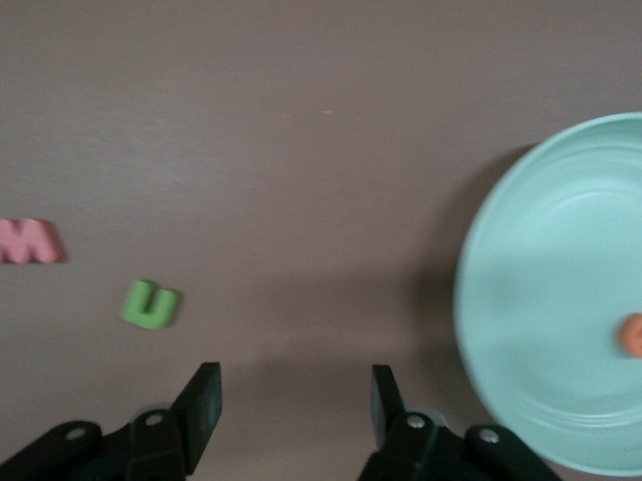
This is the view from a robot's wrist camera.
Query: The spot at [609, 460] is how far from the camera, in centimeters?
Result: 22.0 centimeters.
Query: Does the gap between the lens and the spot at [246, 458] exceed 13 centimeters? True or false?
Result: True.
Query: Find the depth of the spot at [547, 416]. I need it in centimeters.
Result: 22.6 centimeters.
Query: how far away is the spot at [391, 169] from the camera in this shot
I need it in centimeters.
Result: 22.4 centimeters.
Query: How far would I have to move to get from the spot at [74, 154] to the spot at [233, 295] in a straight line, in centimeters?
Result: 11.8 centimeters.
